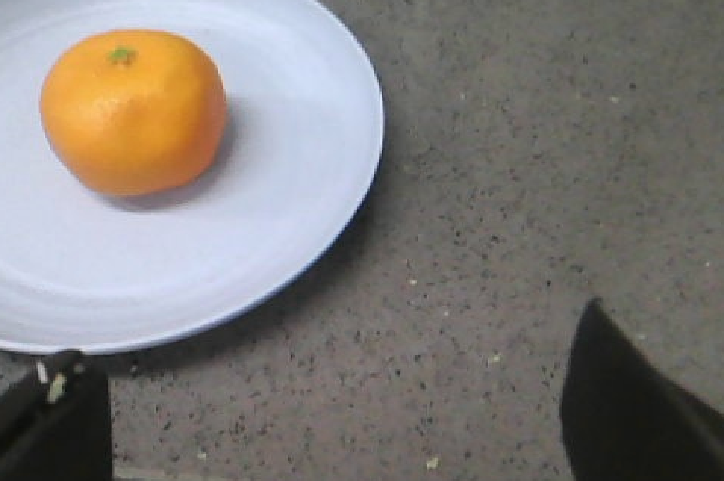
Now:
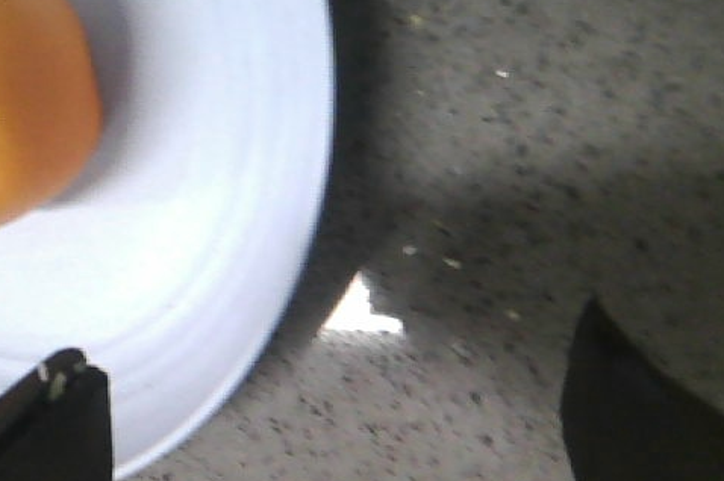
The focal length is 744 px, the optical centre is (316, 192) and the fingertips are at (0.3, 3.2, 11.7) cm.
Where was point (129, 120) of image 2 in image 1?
[222, 174]
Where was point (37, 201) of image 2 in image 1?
[165, 177]
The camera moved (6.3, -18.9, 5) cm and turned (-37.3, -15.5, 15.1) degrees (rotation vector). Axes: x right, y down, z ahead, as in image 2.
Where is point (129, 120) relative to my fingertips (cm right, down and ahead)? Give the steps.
Match in image 1: (222, 174)
Lens distortion: small
Without the rotation = (222, 174) rotated by (37.3, 15.5, -15.1) degrees = (352, -395)
Disparity in y = -395 − 120 = -515 px
Pixels from centre = -395 − 192 = -587 px
Depth = (focal length × move down − pixels from centre × move ahead) ÷ disparity = (744 × (-18.9) − (-587) × 5) ÷ (-515) = (-14061.6 − (-2935)) ÷ (-515) = -11126.6 ÷ (-515) = 21.6 cm
Right of the camera = (x − centre x) × depth ÷ focal length = (129 − 316) × 21.6 ÷ 744 = -5.4 cm
Down from the camera = (y − centre y) × depth ÷ focal length = (120 − 192) × 21.6 ÷ 744 = -2.1 cm
Offset = (right, down, depth) − fingertips = (-5.4, -2.1, 21.6) − (0.3, 3.2, 11.7) = (-5.7, -5.3, 9.9) cm
Would the fingertips close on that exact spot? no
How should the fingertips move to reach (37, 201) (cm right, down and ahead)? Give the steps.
Match in image 1: (165, 177)
Lens distortion: small
Without the rotation = (165, 177) rotated by (37.3, 15.5, -15.1) degrees = (287, -362)
Disparity in y = -362 − 201 = -563 px
Pixels from centre = -362 − 192 = -554 px
Depth = (focal length × move down − pixels from centre × move ahead) ÷ disparity = (744 × (-18.9) − (-554) × 5) ÷ (-563) = (-14061.6 − (-2770)) ÷ (-563) = -11291.6 ÷ (-563) = 20.1 cm
Right of the camera = (x − centre x) × depth ÷ focal length = (37 − 316) × 20.1 ÷ 744 = -7.5 cm
Down from the camera = (y − centre y) × depth ÷ focal length = (201 − 192) × 20.1 ÷ 744 = 0.2 cm
Offset = (right, down, depth) − fingertips = (-7.5, 0.2, 20.1) − (0.3, 3.2, 11.7) = (-7.8, -3.0, 8.4) cm
Would the fingertips close on that exact spot? no
